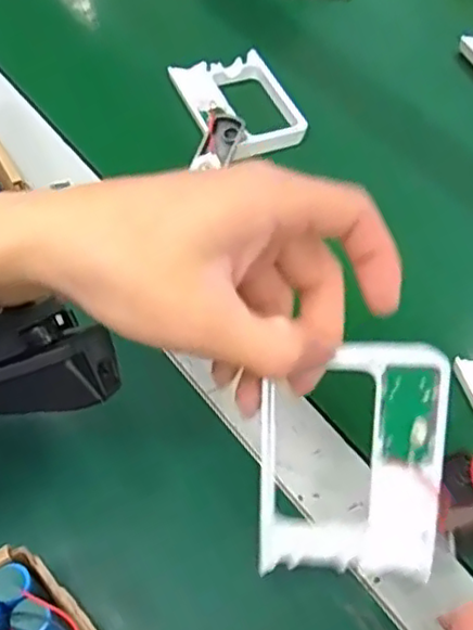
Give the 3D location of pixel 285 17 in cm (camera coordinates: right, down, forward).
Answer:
(4.1, -24.4, 59.6)

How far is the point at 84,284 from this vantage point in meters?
0.215

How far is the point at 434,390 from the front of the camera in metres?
0.253

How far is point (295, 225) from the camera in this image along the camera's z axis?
9.29 inches

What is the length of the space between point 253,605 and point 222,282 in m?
0.158

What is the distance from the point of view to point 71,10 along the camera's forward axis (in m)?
0.696

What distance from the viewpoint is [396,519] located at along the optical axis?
10.38 inches

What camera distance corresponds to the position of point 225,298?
22.0cm

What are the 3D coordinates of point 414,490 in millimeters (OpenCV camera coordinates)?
(69, 69, 260)

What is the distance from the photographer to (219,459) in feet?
1.060

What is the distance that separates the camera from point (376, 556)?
268mm

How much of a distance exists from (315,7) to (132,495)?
1.473ft

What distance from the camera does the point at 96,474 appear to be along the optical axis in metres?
0.327

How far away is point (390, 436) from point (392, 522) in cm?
3.5

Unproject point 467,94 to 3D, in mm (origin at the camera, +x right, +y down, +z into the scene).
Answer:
(172, -161, 530)
